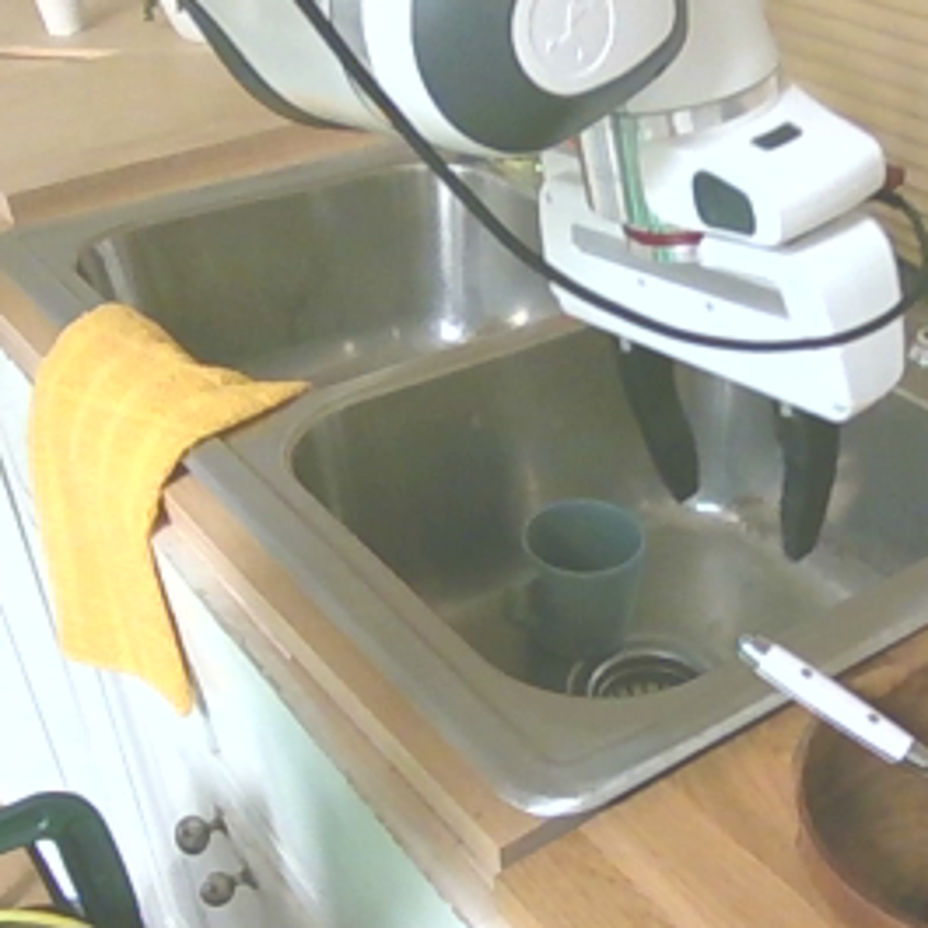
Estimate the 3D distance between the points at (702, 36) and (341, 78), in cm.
13.2
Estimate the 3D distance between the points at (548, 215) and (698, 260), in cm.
10.2
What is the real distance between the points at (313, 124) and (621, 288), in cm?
15.5
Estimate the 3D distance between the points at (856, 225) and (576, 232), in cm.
15.9
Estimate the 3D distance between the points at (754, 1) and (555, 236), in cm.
16.4
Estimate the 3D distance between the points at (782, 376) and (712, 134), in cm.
10.1
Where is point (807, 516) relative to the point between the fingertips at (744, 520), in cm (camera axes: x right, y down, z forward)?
2.5, 0.0, -5.0
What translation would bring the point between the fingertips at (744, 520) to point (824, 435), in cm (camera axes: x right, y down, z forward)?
3.0, -3.4, -7.5
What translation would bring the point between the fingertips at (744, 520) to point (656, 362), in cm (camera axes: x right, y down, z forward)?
-4.3, -7.5, -2.0
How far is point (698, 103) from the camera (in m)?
0.519
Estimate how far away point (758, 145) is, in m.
0.521
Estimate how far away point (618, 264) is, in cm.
62.0
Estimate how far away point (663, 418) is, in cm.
67.6
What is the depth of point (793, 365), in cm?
55.8
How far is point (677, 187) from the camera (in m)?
0.529
